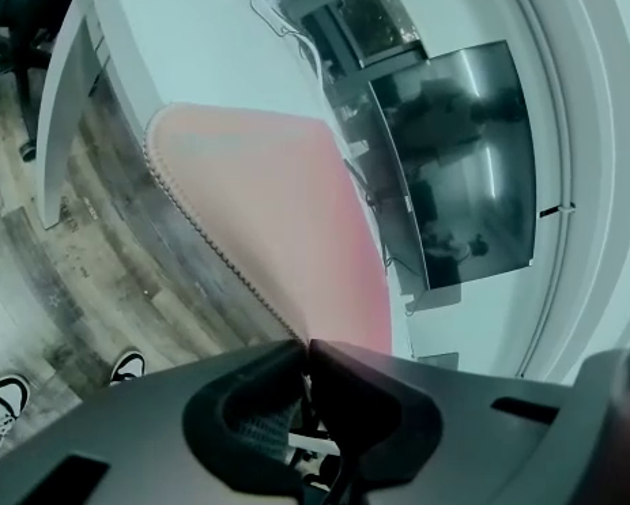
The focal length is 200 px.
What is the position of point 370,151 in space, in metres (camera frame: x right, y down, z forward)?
(0.168, -0.298, 0.567)

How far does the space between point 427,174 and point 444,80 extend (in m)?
0.224

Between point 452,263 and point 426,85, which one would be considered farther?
point 452,263

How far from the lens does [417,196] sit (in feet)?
1.627

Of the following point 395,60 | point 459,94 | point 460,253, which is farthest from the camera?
point 395,60

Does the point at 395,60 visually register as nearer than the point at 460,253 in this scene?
No

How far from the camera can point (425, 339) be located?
1.005 meters

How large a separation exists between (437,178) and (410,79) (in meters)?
0.243

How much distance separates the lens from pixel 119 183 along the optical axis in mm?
579

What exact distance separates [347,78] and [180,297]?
1.172 metres

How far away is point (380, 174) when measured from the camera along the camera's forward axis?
59.7 centimetres

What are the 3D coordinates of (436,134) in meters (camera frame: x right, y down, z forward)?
(0.284, -0.270, 0.401)

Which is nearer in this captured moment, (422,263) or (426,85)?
(426,85)

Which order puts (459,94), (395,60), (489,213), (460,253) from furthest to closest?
1. (395,60)
2. (460,253)
3. (489,213)
4. (459,94)

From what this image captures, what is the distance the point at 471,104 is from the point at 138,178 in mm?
1120

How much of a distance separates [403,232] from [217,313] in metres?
0.868

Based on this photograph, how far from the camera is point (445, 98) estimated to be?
35.1cm

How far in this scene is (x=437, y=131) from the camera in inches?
15.63

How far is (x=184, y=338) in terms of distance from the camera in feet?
2.387

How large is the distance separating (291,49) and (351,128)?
0.891ft

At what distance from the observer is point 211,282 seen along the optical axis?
90.5cm

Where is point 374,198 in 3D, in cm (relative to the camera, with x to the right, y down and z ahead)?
(17.7, -15.9, 58.6)

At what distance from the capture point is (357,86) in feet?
2.388
